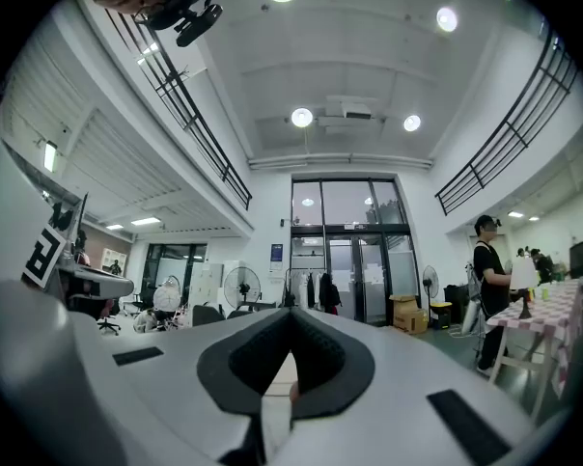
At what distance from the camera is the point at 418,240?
127.31 inches

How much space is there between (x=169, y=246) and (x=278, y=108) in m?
5.948

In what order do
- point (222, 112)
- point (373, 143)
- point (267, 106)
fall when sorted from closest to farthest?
point (222, 112) < point (267, 106) < point (373, 143)

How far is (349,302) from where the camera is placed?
326.5 centimetres

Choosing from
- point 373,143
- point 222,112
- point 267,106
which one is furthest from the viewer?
point 373,143

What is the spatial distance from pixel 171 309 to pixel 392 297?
4.018m

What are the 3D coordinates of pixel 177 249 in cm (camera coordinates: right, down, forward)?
(-410.1, 57.5, 442.7)

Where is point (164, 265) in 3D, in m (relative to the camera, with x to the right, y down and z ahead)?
(-4.611, 1.175, 4.237)

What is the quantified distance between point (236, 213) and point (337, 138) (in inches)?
155.79

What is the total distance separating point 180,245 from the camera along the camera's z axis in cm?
446.6

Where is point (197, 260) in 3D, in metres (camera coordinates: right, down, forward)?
(-3.077, 0.876, 4.240)

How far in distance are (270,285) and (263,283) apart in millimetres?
176

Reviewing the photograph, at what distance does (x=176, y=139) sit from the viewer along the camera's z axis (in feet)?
4.367

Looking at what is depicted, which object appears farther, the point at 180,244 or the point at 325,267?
the point at 180,244

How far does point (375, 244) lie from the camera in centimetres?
369.1

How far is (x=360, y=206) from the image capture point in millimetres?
4172

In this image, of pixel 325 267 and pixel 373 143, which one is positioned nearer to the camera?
pixel 325 267

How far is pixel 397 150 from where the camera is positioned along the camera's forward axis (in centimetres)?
400.5

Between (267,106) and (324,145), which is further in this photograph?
(324,145)

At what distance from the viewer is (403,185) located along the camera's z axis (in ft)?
12.758

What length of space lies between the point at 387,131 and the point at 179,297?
5.925m

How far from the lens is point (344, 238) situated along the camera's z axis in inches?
151.65

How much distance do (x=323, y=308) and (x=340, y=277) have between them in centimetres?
92.2
